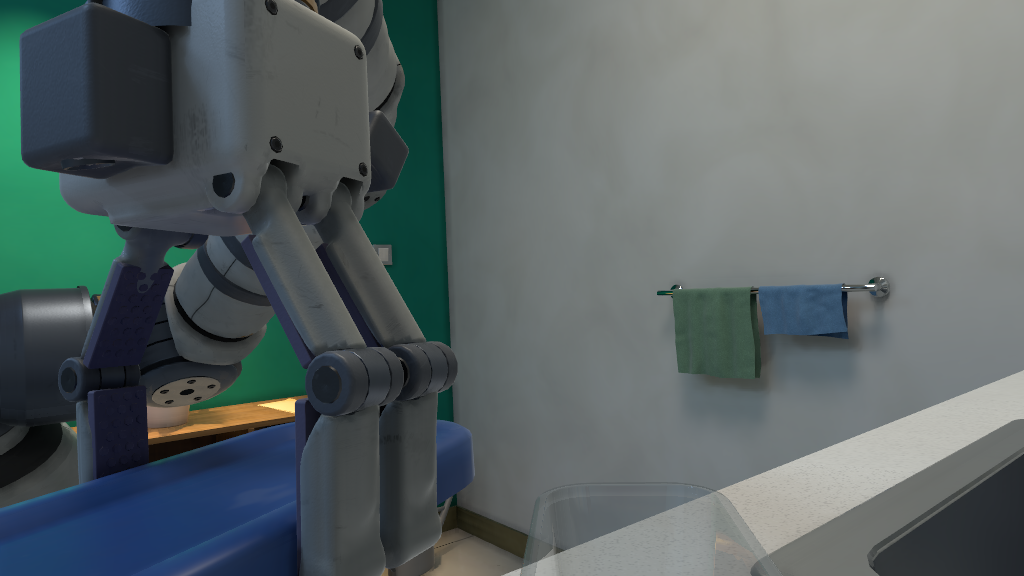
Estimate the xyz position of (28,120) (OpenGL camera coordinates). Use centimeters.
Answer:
(-12.0, 4.2, -16.0)

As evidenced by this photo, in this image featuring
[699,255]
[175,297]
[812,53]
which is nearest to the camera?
[175,297]

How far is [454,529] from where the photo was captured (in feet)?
9.522

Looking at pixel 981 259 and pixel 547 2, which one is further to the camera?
pixel 547 2

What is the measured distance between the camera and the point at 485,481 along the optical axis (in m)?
2.759

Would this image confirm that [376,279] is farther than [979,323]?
No

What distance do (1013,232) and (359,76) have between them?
154.1 centimetres

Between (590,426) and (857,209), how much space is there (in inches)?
44.50

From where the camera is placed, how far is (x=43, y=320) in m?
0.515

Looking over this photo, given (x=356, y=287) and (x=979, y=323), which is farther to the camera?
(x=979, y=323)

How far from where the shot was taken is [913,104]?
1.441 m

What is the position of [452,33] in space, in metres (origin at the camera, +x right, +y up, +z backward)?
(-0.265, 1.132, -2.854)

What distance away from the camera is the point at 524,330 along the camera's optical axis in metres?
2.525

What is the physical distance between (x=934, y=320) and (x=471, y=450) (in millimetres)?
1522

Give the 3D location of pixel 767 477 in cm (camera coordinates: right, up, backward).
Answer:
(20.8, -15.4, -52.3)

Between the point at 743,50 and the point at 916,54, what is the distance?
1.452ft

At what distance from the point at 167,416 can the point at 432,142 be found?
1577 mm

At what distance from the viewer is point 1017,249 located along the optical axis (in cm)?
130.2

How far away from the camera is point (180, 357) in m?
0.567

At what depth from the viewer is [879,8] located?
148.9 centimetres

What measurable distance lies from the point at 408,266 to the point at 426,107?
72.7cm

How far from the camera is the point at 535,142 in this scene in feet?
8.011

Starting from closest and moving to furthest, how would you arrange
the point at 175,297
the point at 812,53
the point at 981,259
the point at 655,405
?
the point at 175,297
the point at 981,259
the point at 812,53
the point at 655,405
